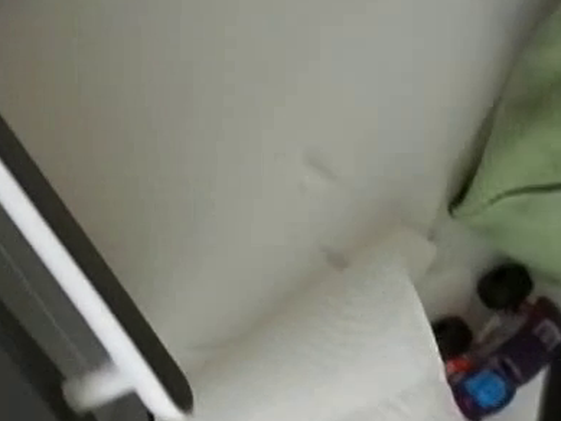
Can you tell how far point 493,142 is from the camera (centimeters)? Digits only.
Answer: 54.4
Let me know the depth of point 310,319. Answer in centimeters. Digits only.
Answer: 54.1
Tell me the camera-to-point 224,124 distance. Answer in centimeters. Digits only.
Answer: 53.7
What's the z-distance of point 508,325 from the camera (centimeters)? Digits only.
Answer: 56.4
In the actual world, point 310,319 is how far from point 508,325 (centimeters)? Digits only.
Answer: 10.0
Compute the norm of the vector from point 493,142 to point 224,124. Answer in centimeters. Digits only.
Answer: 12.9
